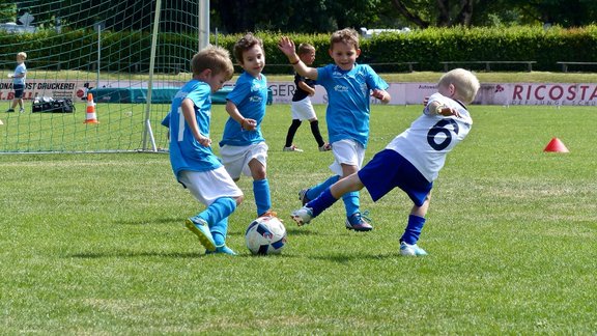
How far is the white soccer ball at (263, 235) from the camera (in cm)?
1370.2
